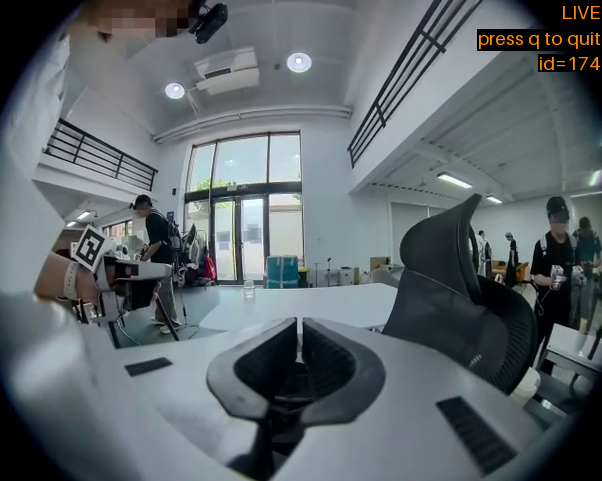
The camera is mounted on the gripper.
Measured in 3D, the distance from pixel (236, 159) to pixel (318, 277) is 4.0 m.
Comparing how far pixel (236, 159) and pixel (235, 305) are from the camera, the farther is pixel (236, 159).
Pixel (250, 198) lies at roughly 3.7 m from the camera.
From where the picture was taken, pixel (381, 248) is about 3.4 m away.
